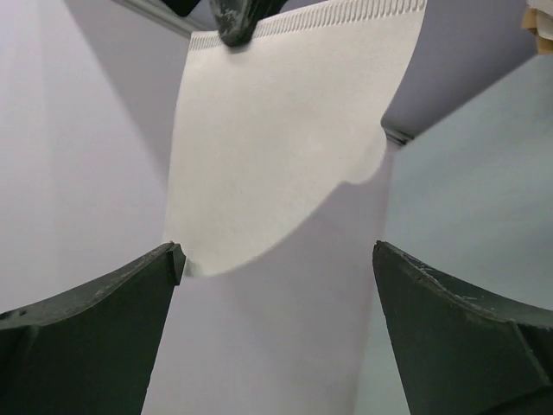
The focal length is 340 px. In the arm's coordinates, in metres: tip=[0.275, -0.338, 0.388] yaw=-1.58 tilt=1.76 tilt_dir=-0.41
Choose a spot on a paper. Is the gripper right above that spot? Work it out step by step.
Paper: pixel (279, 114)
Where the gripper would land: (275, 250)
Gap right in the image ≈ 0.053 m
Gap up in the image ≈ 0.003 m
Image right, in the arm's axes = (cos(yaw), sin(yaw)) = (cos(-1.58), sin(-1.58)) = (-0.009, -1.000)
Image up, in the arm's axes = (-sin(yaw), cos(yaw)) = (1.000, -0.009)
Move = gap right · image right + gap up · image up = 0.053 · (-0.009, -1.000) + 0.003 · (1.000, -0.009) = (0.003, -0.053) m
New position = tip + move = (0.275, -0.338) + (0.003, -0.053) = (0.278, -0.391) m
Length of the move = √(0.003² + (-0.053)²) = 0.053 m
Lined up (within 0.02 m)? 0.053 ≥ 0.02, so no
